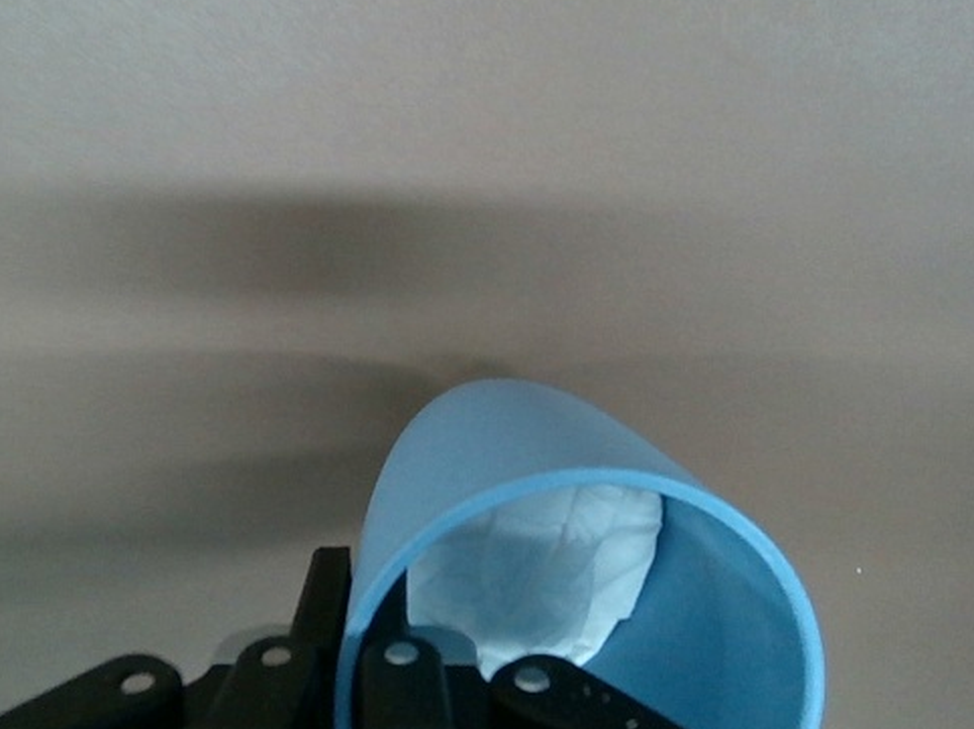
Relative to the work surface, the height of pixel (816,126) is 0.0in.
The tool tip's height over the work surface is 3.3in.
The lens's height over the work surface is 8.8in.
